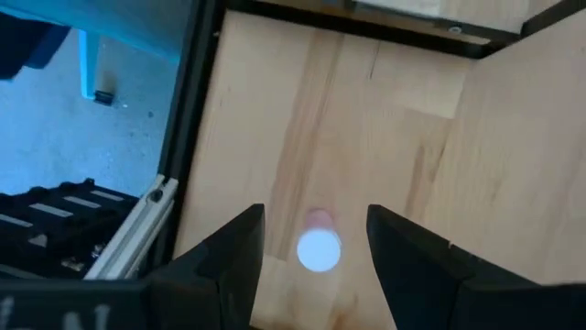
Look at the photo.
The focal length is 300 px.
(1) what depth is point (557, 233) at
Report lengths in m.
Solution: Estimated at 0.222 m.
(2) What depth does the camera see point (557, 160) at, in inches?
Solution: It's 8.5 in away.
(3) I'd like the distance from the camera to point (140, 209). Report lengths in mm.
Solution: Somewhere near 231 mm.
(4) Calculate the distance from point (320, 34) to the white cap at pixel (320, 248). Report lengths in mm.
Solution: They're about 160 mm apart.
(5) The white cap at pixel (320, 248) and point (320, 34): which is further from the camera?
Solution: point (320, 34)
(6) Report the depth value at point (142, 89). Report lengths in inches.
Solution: It's 42.2 in away.
